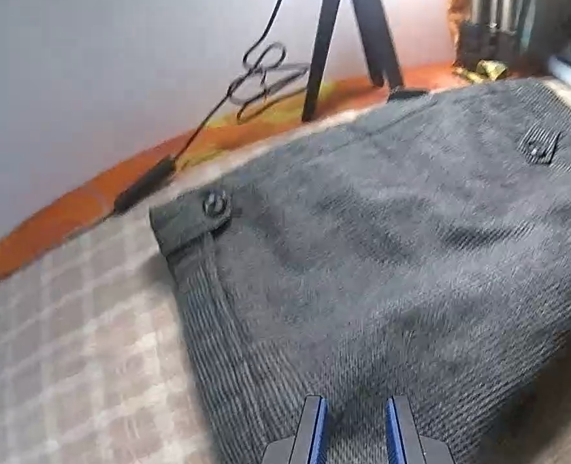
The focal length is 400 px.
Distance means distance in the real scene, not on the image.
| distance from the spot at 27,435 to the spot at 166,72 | 35.1 cm |
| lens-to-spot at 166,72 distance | 38.8 cm |
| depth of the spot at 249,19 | 37.6 cm |
